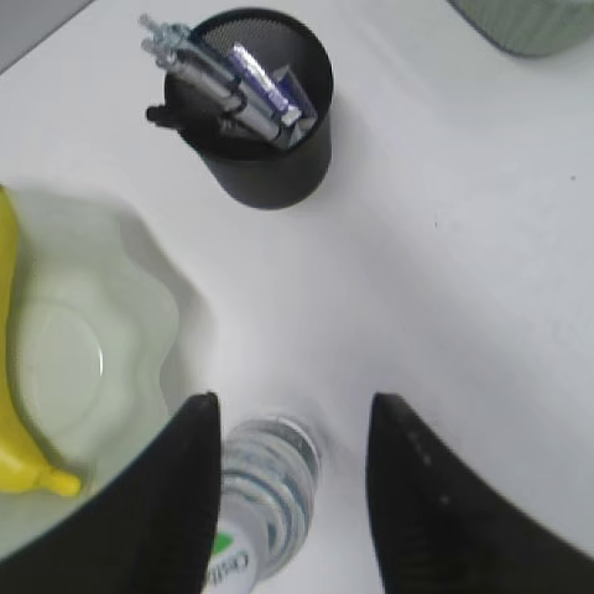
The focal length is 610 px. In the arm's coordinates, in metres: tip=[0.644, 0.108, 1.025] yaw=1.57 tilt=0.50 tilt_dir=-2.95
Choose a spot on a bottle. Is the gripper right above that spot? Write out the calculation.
Bottle: at (269, 489)
Where the gripper would land: (328, 383)
Offset right in the picture ≈ -0.019 m
Offset up in the picture ≈ -0.033 m
Picture right, in the arm's axes = (cos(yaw), sin(yaw)) = (cos(1.57), sin(1.57)) = (0.001, 1.000)
Picture up, in the arm's axes = (-sin(yaw), cos(yaw)) = (-1.000, 0.001)
Move = offset right * picture right + offset up * picture up = -0.019 * (0.001, 1.000) + (-0.033) * (-1.000, 0.001) = (0.033, -0.019) m
Goal = tip + move = (0.644, 0.108) + (0.033, -0.019) = (0.677, 0.089) m
Distance to move = sqrt(0.033^2 + (-0.019)^2) = 0.038 m
Lined up (within 0.02 m)? 0.038 >= 0.02, so no
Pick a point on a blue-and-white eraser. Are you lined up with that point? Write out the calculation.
Blue-and-white eraser: at (275, 93)
Where the gripper would land: (328, 383)
Offset right in the picture ≈ -0.025 m
Offset up in the picture ≈ 0.153 m
Picture right, in the arm's axes = (cos(yaw), sin(yaw)) = (cos(1.57), sin(1.57)) = (0.001, 1.000)
Picture up, in the arm's axes = (-sin(yaw), cos(yaw)) = (-1.000, 0.001)
Move = offset right * picture right + offset up * picture up = -0.025 * (0.001, 1.000) + 0.153 * (-1.000, 0.001) = (-0.153, -0.025) m
Goal = tip + move = (0.644, 0.108) + (-0.153, -0.025) = (0.491, 0.083) m
Distance to move = sqrt((-0.153)^2 + (-0.025)^2) = 0.155 m
Lined up (within 0.02 m)? 0.155 >= 0.02, so no
